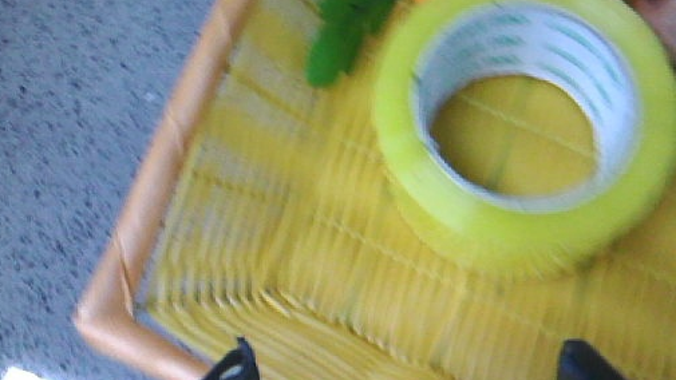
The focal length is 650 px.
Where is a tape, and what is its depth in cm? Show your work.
Pixel: (545, 26)
Edges: (388, 167), (673, 70)
Span in pixels = √((673 - 388)² + (167 - 70)²) = 301 px
Real span ≈ 11.1 cm
Depth = focal length · real span / span in pixels = 650 · 11.1 / 301 = 24.0 cm
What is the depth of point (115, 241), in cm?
22.4
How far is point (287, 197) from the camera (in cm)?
27.4
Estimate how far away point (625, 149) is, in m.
0.23
